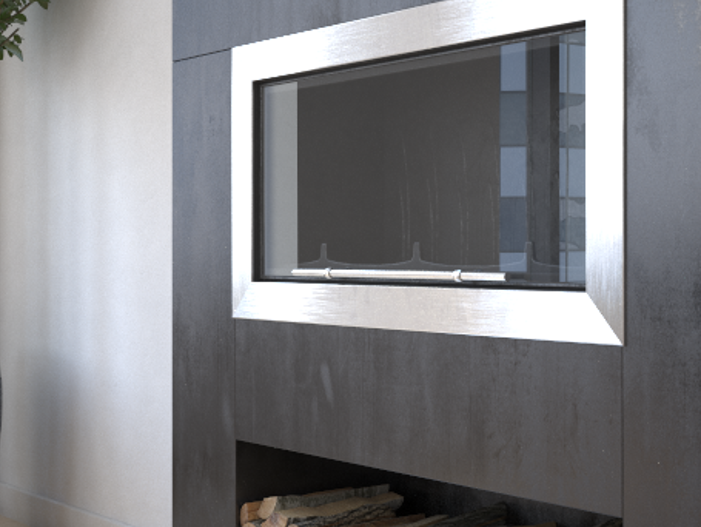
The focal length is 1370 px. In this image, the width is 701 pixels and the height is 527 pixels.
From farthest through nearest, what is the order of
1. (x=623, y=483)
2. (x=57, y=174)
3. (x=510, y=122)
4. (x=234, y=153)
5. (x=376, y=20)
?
(x=57, y=174) → (x=234, y=153) → (x=376, y=20) → (x=510, y=122) → (x=623, y=483)

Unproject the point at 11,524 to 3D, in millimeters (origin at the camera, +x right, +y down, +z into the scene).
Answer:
(-1014, 785, 4215)

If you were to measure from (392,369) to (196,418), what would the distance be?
25.8 inches

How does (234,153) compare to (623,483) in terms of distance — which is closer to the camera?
(623,483)

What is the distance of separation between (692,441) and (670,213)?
29cm

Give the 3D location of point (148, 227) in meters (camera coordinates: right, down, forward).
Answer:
(-0.52, -0.09, 3.59)

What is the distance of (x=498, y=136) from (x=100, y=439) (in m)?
2.14

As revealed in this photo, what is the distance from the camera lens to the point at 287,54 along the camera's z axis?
2.44 meters

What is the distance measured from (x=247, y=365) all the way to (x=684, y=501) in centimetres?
107

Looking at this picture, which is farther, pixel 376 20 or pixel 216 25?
pixel 216 25

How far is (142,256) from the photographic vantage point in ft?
11.9

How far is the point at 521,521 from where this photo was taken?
242 cm

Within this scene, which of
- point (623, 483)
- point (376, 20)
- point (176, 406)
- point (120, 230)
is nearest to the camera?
point (623, 483)

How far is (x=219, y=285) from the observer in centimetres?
265

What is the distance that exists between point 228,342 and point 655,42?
117 centimetres

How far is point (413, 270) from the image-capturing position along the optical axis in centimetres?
217

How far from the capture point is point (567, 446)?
1.87 meters

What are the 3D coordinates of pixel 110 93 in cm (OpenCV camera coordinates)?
(-65, -46, 377)

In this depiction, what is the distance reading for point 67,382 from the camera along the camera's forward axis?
4007 millimetres

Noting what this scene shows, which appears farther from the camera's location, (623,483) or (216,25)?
(216,25)

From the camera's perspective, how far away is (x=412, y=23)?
2.15 metres

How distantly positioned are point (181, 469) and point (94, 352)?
1.15 m

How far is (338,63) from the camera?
2314 millimetres
